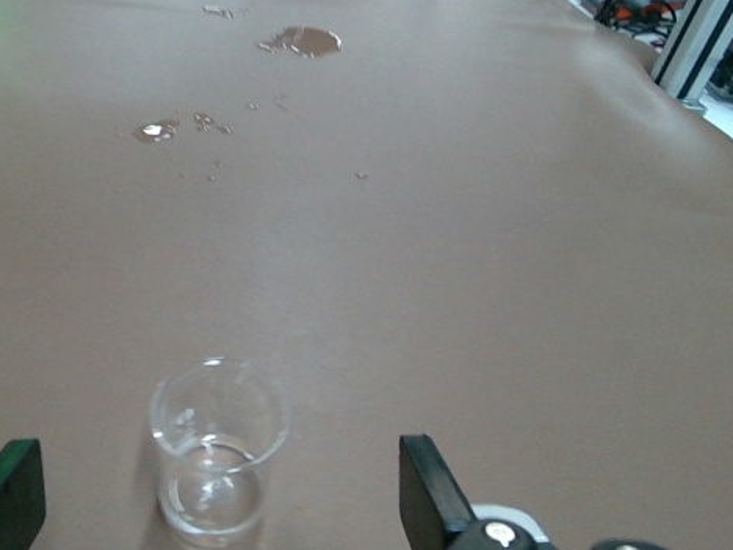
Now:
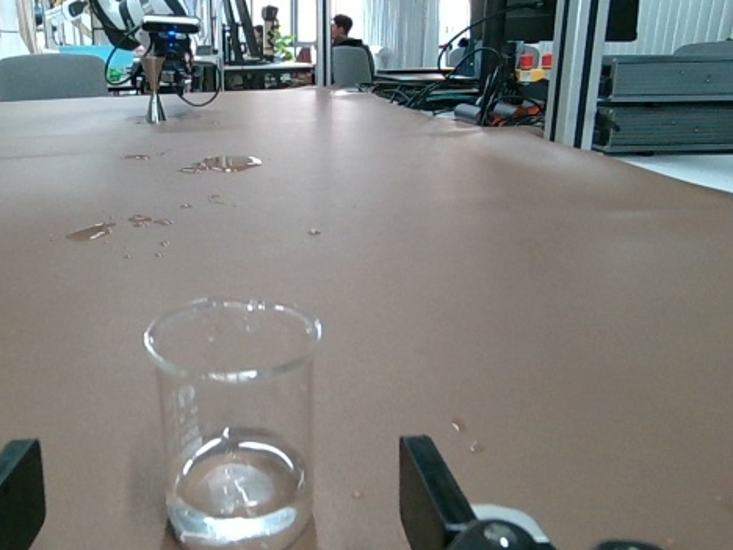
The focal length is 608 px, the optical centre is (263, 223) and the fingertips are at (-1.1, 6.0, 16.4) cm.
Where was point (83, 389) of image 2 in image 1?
[117, 343]
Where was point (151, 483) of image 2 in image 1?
[154, 456]
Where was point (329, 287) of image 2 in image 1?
[358, 254]
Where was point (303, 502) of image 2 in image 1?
[258, 510]
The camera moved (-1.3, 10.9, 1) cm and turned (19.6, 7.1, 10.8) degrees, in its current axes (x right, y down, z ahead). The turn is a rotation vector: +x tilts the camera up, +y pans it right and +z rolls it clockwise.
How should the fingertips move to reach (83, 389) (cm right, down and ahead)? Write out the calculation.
Match in image 1: (117, 343)
Lens distortion: small
With the camera's turn undone = (117, 343) rotated by (-19.6, -7.1, -10.8) degrees = (57, 635)
Disparity in y = 635 - 389 = 246 px
Pixels from centre = 635 - 223 = 412 px
Depth = (focal length · move down - pixels from centre · move ahead) / disparity = (608 · 10.9 - 412 · 1) / 246 = (6627.2 - 412) / 246 = 6215.2 / 246 = 25.3 cm
Right of the camera = (x - centre x) · depth / focal length = (83 - 263) · 25.3 / 608 = -7.5 cm
Down from the camera = (y - centre y) · depth / focal length = (389 - 223) · 25.3 / 608 = 6.9 cm
From the fingertips = (right, down, depth) - fingertips = (-7.5, 6.9, 25.3) - (-1.1, 6.0, 16.4) = (-6.4, 0.9, 8.9) cm
Would the fingertips close on that exact spot? no
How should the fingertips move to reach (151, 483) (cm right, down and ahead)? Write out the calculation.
Match in image 1: (154, 456)
Lens distortion: small
With the camera's turn undone = (154, 456) rotated by (-19.6, -7.1, -10.8) degrees = (119, 787)
Disparity in y = 787 - 483 = 304 px
Pixels from centre = 787 - 223 = 564 px
Depth = (focal length · move down - pixels from centre · move ahead) / disparity = (608 · 10.9 - 564 · 1) / 304 = (6627.2 - 564) / 304 = 6063.2 / 304 = 19.9 cm
Right of the camera = (x - centre x) · depth / focal length = (151 - 263) · 19.9 / 608 = -3.7 cm
Down from the camera = (y - centre y) · depth / focal length = (483 - 223) · 19.9 / 608 = 8.5 cm
From the fingertips = (right, down, depth) - fingertips = (-3.7, 8.5, 19.9) - (-1.1, 6.0, 16.4) = (-2.6, 2.5, 3.5) cm
Would the fingertips close on that exact spot? no
